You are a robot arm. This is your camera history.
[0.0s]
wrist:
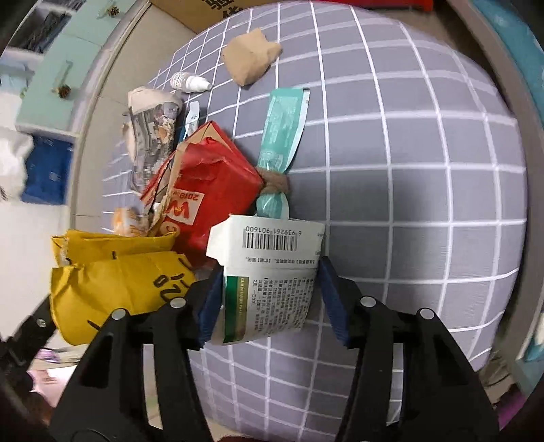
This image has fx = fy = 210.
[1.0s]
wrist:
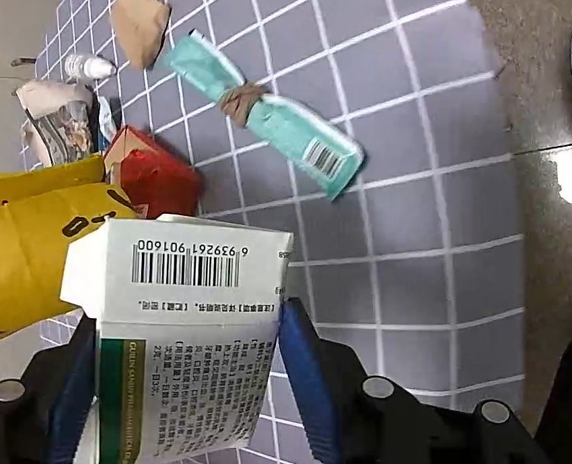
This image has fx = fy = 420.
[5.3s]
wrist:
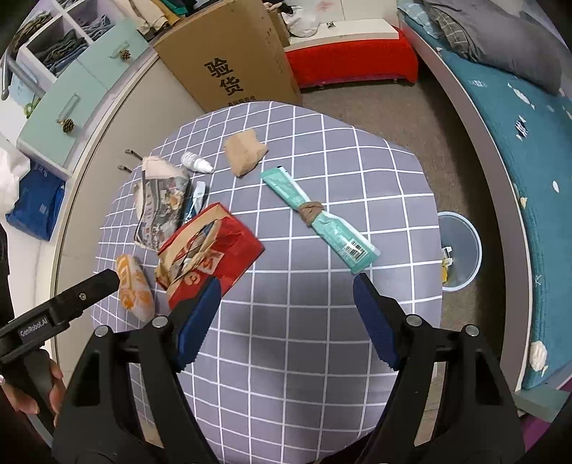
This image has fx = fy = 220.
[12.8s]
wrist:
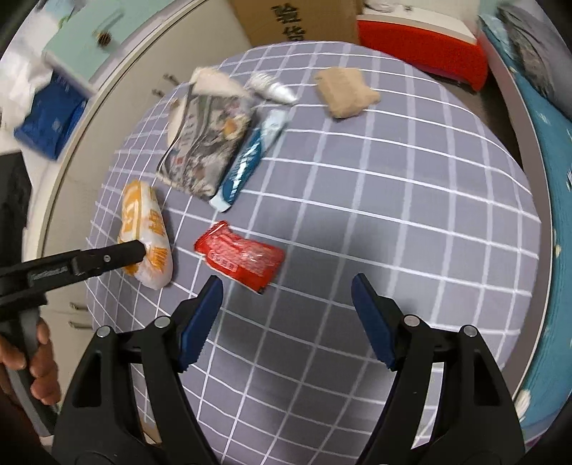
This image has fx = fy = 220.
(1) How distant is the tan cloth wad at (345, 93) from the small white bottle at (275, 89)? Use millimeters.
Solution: 71
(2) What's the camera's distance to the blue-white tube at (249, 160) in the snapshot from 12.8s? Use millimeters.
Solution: 183
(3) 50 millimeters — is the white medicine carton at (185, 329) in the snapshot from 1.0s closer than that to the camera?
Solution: no
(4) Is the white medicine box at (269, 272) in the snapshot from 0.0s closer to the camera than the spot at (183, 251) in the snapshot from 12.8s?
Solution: yes
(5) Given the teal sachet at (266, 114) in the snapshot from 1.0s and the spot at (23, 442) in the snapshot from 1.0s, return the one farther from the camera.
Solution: teal sachet at (266, 114) in the snapshot from 1.0s
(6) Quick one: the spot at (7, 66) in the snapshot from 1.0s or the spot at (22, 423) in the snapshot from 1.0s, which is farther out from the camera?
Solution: spot at (7, 66) in the snapshot from 1.0s
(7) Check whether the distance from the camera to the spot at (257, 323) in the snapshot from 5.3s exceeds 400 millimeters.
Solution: no
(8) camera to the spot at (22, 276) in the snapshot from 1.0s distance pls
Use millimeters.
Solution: 121
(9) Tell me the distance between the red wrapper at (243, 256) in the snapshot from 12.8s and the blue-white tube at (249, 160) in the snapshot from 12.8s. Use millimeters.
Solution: 81
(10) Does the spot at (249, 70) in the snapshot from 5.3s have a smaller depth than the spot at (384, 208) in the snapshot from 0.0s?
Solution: no
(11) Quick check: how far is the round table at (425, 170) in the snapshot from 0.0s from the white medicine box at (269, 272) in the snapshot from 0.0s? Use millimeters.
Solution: 100
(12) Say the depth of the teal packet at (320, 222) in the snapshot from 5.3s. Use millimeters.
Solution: 204
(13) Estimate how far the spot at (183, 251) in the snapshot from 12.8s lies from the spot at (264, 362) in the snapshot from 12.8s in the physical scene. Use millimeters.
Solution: 122
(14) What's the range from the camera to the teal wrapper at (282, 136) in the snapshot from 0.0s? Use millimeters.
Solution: 130
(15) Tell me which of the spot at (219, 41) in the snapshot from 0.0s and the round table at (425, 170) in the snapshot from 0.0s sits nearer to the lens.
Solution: round table at (425, 170) in the snapshot from 0.0s
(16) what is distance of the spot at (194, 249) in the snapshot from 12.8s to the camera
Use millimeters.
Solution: 186
